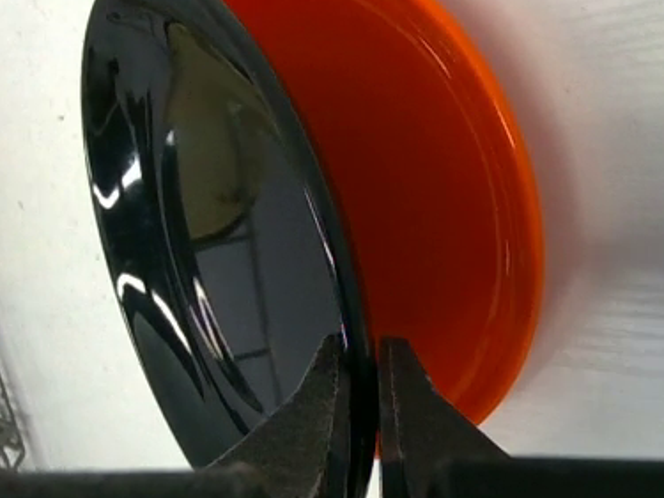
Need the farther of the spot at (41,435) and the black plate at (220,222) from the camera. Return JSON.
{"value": "spot at (41,435)"}

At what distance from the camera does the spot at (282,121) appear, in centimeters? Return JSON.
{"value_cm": 13.4}

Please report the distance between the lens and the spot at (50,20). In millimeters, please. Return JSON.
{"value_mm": 280}

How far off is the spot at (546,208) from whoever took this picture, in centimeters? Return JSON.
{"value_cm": 16.4}

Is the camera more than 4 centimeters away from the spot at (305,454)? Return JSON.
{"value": true}

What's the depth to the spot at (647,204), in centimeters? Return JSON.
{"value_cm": 14.7}

